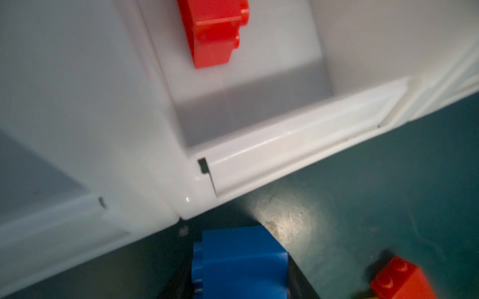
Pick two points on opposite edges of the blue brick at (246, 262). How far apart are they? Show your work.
Real span ≈ 4.3 cm
Opposite edges: (192, 262), (288, 262)
Apparent span = 288 - 192 = 96 px
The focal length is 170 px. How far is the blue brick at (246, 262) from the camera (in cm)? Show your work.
Depth = focal length * real span / apparent span = 170 * 4.3 / 96 = 7.6 cm
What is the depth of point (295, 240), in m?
0.114
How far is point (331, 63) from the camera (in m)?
0.105
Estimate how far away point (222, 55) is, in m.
0.085
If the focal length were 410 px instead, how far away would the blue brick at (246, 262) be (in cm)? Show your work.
Depth = focal length * real span / apparent span = 410 * 4.3 / 96 = 18.4 cm
